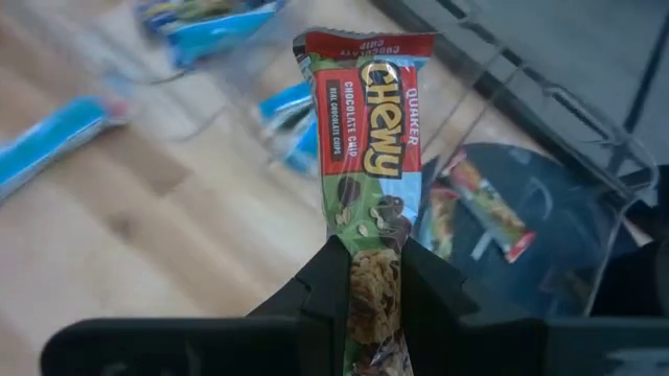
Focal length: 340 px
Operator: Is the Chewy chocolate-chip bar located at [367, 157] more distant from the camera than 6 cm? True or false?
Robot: true
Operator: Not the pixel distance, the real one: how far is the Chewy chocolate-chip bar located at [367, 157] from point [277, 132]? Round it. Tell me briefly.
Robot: About 26 cm apart.
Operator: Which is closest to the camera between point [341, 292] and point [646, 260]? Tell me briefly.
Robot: Point [341, 292], it seems.
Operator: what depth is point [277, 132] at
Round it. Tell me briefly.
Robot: Looks like 34 cm.
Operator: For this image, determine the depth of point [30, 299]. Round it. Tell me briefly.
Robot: Looks like 25 cm.
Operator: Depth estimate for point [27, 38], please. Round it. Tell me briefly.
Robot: Looks like 31 cm.
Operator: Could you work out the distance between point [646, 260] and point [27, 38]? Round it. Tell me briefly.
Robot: I get 61 cm.
